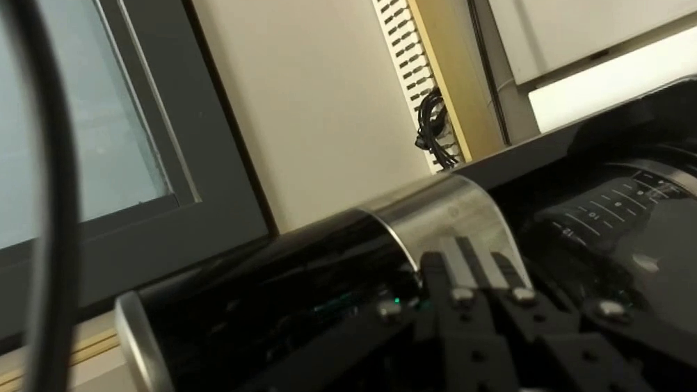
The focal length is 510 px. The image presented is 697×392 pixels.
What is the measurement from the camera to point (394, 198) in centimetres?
18.1

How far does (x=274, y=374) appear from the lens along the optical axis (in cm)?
9.6

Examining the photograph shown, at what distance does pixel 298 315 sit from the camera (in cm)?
14.7

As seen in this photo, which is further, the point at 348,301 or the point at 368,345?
the point at 348,301

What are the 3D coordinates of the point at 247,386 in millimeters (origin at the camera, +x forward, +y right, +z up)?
(93, -18, -35)

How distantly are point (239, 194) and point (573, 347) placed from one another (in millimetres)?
460

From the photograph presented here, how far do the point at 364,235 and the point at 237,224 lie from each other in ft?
1.25

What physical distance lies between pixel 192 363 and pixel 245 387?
0.05 meters

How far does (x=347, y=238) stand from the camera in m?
0.16

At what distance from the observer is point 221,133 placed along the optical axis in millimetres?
539

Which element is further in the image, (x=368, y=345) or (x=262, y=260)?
(x=262, y=260)

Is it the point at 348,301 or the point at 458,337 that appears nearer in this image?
the point at 458,337

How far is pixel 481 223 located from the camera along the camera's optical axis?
0.538ft

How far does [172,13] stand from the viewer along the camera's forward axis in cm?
54.6

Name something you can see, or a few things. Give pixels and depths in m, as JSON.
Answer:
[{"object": "coffee maker", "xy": [437, 206], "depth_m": 0.170}]

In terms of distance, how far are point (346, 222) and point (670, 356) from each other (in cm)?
9.9

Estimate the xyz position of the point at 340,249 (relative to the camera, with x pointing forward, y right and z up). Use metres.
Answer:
(0.159, -0.002, -0.017)

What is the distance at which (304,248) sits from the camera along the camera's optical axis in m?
0.16
